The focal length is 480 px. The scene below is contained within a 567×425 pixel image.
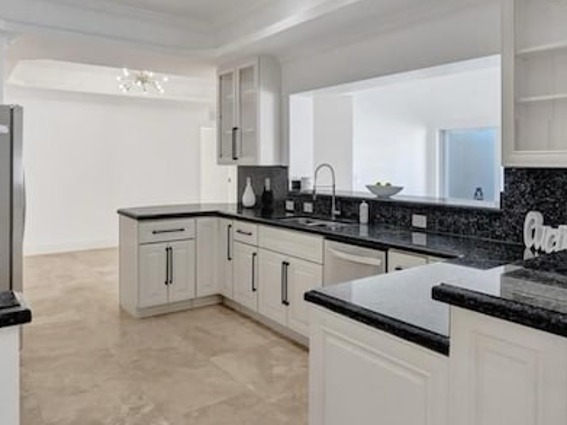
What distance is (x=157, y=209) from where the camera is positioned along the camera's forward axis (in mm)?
4495

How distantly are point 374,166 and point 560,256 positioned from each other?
218 inches

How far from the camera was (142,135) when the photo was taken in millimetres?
7813

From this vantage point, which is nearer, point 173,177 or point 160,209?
point 160,209

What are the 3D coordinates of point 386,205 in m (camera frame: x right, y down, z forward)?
(0.78, -0.07, 3.69)

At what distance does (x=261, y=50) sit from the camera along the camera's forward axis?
4307 millimetres

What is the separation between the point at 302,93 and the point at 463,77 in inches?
138

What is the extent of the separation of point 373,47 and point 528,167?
1.67m

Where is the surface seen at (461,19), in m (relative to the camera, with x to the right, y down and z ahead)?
(1.16, -1.26, 3.01)

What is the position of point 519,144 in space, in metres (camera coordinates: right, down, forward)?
(1.19, -0.35, 2.43)

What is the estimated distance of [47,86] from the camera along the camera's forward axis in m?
6.50

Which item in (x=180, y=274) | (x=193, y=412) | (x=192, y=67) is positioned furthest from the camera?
(x=192, y=67)

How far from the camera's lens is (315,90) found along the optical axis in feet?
14.1

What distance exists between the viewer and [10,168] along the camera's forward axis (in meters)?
3.29

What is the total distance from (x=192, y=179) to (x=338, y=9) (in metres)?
5.73

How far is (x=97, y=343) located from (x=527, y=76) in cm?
337

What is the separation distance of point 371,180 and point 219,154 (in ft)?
9.19

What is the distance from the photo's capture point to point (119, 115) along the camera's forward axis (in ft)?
24.7

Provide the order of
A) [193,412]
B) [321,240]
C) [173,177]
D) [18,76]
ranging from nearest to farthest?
[193,412] < [321,240] < [18,76] < [173,177]

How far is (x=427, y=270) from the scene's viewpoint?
200cm

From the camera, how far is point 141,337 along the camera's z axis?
3800 mm

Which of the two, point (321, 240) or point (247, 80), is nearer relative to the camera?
point (321, 240)

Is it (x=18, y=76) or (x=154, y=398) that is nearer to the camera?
(x=154, y=398)
